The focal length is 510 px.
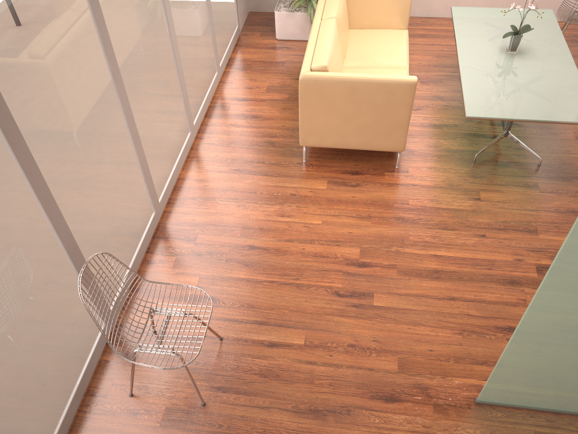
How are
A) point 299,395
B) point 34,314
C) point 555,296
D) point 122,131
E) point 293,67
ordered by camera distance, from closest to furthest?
point 555,296 → point 34,314 → point 299,395 → point 122,131 → point 293,67

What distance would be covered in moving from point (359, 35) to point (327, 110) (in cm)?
148

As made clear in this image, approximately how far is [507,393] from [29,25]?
297 centimetres

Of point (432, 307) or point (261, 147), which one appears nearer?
point (432, 307)

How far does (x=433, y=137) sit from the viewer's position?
465 centimetres

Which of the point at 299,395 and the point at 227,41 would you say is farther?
the point at 227,41

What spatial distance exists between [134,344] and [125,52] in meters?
1.82

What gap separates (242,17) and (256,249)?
3590 mm

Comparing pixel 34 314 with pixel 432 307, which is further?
pixel 432 307

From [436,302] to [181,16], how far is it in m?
2.94

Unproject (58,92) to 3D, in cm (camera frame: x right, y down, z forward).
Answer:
(-113, -61, 258)

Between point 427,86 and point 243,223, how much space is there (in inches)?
99.7

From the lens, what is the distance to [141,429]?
2.79 m

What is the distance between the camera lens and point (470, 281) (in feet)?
11.4

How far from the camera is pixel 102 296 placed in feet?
10.2

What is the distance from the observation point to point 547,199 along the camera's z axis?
4.04 m

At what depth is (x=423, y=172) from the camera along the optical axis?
432 cm

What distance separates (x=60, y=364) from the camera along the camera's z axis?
2688 millimetres

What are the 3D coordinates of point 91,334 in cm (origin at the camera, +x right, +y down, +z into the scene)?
(-118, 70, 301)

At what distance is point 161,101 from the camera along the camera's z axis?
3915mm

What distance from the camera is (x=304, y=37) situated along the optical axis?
5.98 m

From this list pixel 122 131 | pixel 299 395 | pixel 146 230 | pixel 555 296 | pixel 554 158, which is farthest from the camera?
pixel 554 158

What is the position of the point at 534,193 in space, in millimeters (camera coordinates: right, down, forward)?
(1932, -182, 4094)
